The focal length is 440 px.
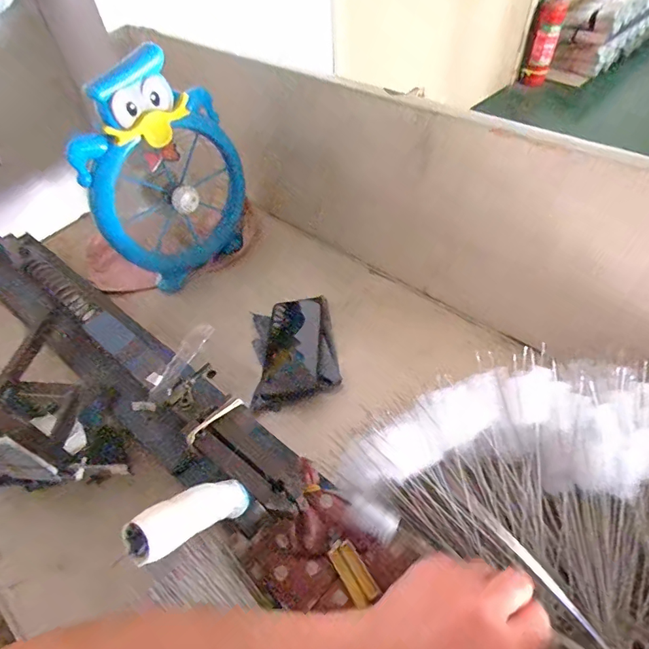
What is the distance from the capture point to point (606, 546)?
1.246 ft

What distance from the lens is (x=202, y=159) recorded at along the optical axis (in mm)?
662

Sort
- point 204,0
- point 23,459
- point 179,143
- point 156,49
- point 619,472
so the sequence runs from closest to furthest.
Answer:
point 619,472
point 23,459
point 156,49
point 179,143
point 204,0

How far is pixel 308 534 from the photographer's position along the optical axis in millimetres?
402

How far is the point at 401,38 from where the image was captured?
1.707 meters

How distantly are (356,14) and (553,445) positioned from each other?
5.311 feet

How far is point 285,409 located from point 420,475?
208 mm

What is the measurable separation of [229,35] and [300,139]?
0.769m

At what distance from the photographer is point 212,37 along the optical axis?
1116 millimetres

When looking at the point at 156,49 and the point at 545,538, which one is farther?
the point at 156,49

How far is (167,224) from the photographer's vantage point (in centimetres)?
66.4

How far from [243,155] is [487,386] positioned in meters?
0.526

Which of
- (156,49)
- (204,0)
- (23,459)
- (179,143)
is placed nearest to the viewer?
(23,459)

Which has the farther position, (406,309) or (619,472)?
(406,309)

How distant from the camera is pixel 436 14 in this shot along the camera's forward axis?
1735mm

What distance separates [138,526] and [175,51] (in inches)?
21.18

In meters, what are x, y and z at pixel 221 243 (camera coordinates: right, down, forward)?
(-0.170, -0.134, 0.726)

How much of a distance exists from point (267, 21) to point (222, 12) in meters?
0.221

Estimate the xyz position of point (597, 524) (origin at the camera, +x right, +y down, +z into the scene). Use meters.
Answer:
(0.238, 0.174, 0.383)

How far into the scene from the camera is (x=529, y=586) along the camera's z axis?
282 mm

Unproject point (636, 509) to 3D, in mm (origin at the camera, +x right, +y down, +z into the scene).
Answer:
(276, 164, 387)

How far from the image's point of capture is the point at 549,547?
0.387 meters
